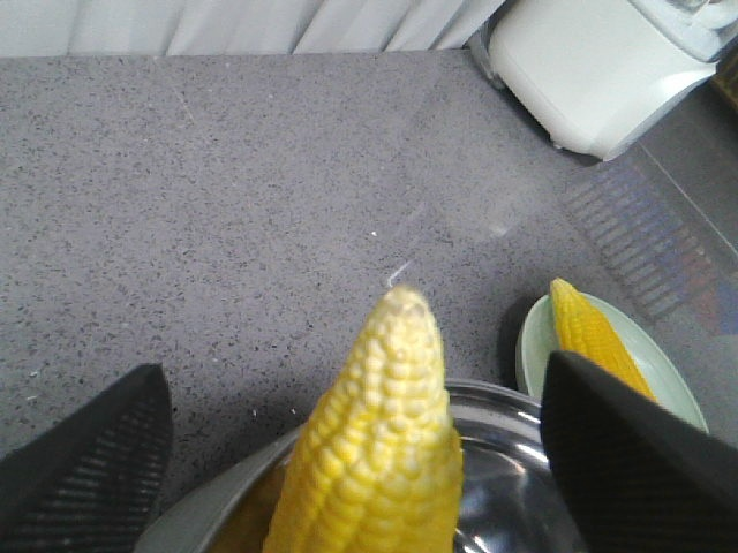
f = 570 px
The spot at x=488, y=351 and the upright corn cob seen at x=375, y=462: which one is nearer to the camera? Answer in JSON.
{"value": "upright corn cob seen at x=375, y=462"}
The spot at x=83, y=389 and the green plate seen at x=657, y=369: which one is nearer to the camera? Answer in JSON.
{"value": "spot at x=83, y=389"}
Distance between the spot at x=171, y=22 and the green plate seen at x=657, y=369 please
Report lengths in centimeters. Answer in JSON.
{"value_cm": 47.1}
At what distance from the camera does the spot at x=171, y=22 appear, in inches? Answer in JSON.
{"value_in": 15.2}
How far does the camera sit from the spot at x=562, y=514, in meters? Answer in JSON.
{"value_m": 0.232}
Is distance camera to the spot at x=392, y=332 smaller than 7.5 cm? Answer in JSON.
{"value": false}
